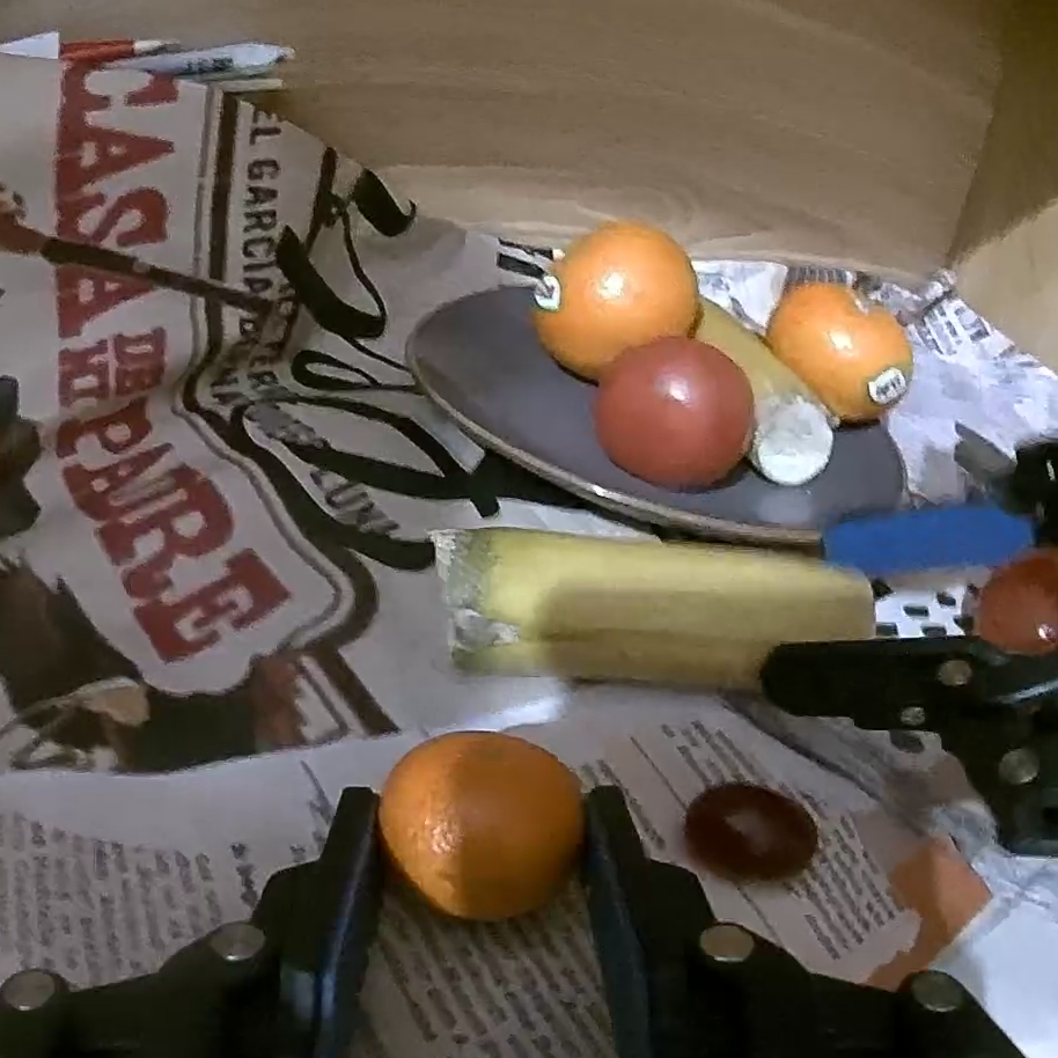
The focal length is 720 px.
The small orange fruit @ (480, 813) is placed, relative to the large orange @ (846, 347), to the left in this shot.
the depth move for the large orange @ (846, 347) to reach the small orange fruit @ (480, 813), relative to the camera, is closer
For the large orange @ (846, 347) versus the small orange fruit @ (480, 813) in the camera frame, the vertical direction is up.
